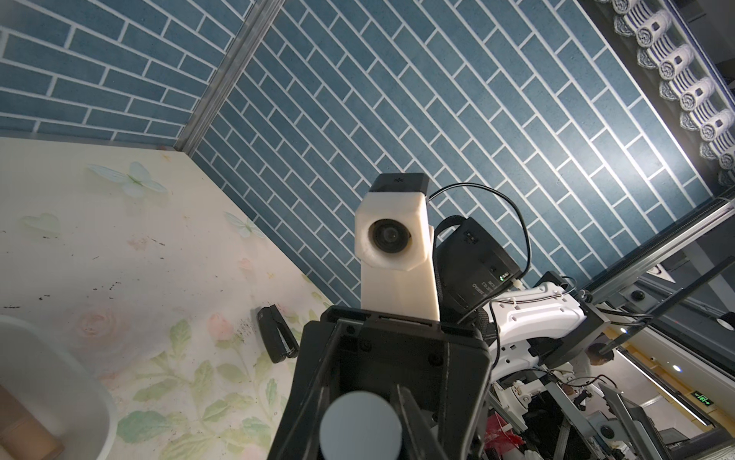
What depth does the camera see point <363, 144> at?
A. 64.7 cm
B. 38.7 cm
A.
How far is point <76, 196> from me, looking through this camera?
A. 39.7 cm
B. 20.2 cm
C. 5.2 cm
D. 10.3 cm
A.
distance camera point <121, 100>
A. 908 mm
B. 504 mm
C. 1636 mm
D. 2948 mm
B.
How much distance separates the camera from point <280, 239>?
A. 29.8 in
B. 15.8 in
A.
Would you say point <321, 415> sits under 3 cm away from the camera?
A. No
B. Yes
A.
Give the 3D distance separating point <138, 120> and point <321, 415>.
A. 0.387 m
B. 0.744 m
B.
